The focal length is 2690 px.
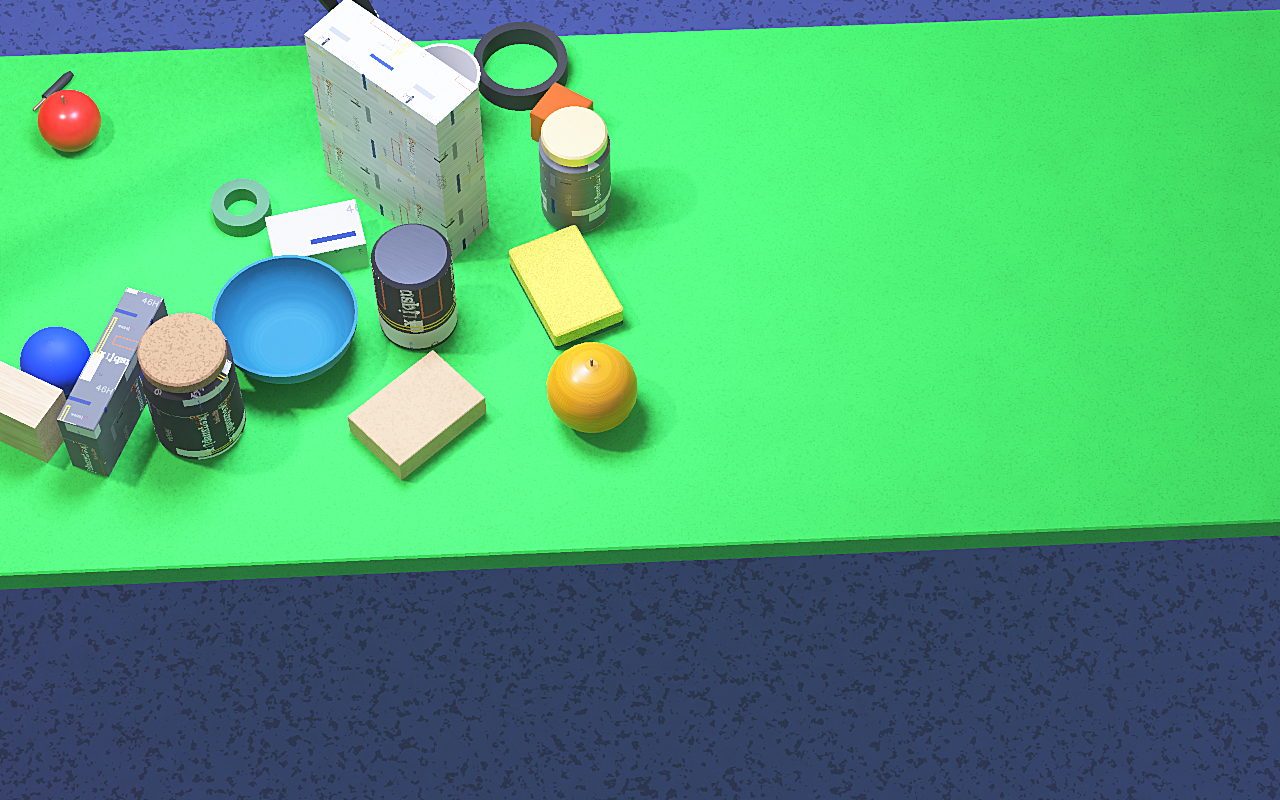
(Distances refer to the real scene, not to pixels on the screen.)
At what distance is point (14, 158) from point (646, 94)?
627 mm

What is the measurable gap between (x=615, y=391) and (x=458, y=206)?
24.8cm

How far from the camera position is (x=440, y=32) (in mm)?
3597

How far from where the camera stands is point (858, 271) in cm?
257.7

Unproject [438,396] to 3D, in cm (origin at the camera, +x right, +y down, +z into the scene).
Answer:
(-18.5, -0.3, 247.0)

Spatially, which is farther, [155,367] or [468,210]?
[468,210]

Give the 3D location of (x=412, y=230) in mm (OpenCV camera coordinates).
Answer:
(-209, -156, 2466)

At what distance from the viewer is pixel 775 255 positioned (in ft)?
8.485

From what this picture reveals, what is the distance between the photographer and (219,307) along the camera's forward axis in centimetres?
249.9

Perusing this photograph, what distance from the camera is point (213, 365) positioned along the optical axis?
2.366m

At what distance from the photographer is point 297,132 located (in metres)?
2.662

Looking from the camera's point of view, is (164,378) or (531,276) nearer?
(164,378)

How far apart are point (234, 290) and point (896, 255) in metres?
0.631

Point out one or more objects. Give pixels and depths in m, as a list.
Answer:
- box [321,235]: 2.549 m

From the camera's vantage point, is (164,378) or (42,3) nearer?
(164,378)

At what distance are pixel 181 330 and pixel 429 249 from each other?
0.238 metres

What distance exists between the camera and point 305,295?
8.342 ft

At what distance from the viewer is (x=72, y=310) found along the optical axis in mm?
2551
